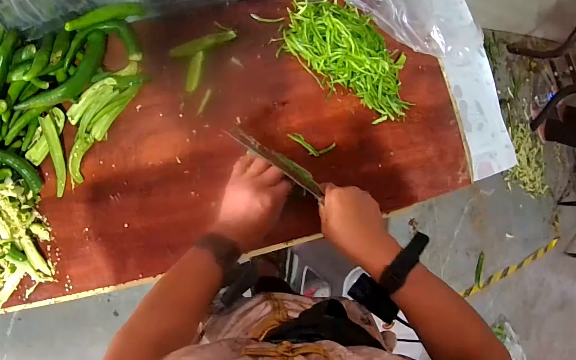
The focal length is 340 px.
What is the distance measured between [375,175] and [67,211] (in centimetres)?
48.0

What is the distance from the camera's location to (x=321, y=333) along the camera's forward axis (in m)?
0.357

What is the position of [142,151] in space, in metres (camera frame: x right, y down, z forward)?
(-0.206, -0.044, 0.454)

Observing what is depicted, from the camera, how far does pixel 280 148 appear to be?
0.507m

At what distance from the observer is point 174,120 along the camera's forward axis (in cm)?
46.6

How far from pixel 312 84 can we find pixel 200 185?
0.234 meters

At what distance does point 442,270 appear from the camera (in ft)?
4.994

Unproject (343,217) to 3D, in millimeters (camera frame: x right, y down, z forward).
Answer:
(66, 43, 397)

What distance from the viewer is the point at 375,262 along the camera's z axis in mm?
371

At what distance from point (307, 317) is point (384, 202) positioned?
0.256 meters

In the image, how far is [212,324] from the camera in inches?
15.40

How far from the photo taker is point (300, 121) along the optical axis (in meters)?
0.517

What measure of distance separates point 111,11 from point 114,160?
0.768ft

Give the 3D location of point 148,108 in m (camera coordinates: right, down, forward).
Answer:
(-0.199, -0.109, 0.460)

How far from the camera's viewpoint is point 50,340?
0.972 metres

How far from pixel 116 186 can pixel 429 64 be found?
58.2 cm

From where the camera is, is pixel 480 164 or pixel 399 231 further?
pixel 399 231

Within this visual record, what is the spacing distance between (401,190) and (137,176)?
41.8cm

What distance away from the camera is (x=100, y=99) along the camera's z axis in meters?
0.417
